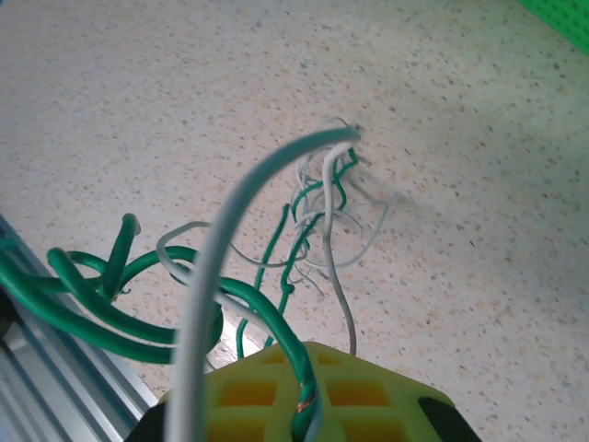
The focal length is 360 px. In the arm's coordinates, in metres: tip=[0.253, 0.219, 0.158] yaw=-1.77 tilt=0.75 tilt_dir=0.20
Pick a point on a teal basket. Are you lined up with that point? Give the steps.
Teal basket: pixel (567, 16)
Where the gripper would land, going straight down: (381, 327)
Gap right in the image ~ 0.115 m
Gap up in the image ~ 0.165 m
Image right, in the arm's axes = (cos(yaw), sin(yaw)) = (cos(-1.77), sin(-1.77)) = (-0.198, -0.980)
Image up, in the arm's axes = (-sin(yaw), cos(yaw)) = (0.980, -0.198)
Move = gap right * image right + gap up * image up = 0.115 * (-0.198, -0.980) + 0.165 * (0.980, -0.198) = (0.139, -0.145) m
Target = tip + move = (0.253, 0.219) + (0.139, -0.145) = (0.392, 0.074) m
Length of the move = sqrt(0.139**2 + (-0.145)**2) = 0.201 m
Lined up (within 0.02 m)? 0.201 >= 0.02, so no
